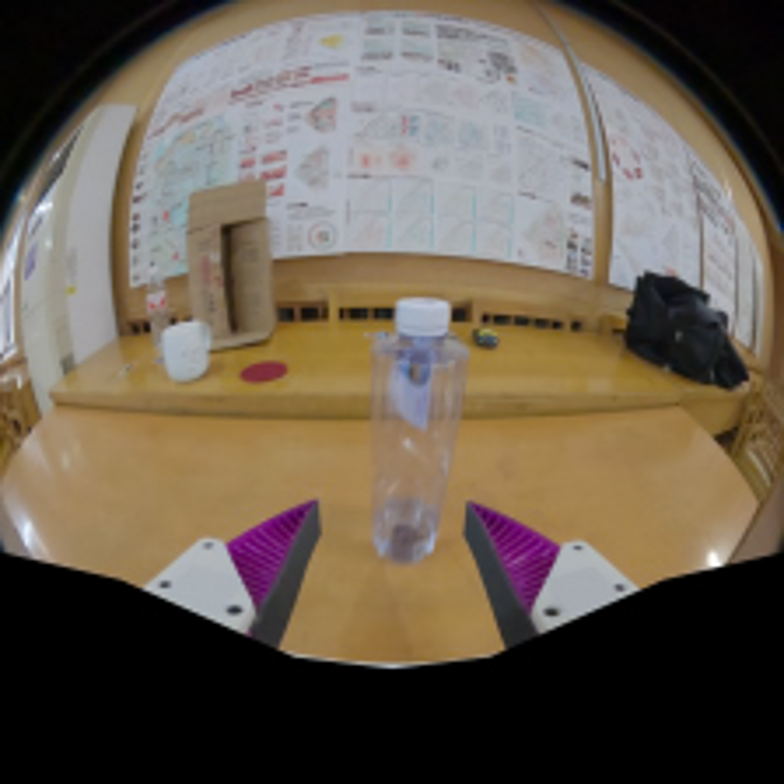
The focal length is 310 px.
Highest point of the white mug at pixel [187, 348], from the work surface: 14.4 cm.
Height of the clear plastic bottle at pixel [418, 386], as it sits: 22.9 cm.
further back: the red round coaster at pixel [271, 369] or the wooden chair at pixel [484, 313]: The wooden chair.
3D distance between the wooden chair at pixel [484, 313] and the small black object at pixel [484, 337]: 26.5 cm.
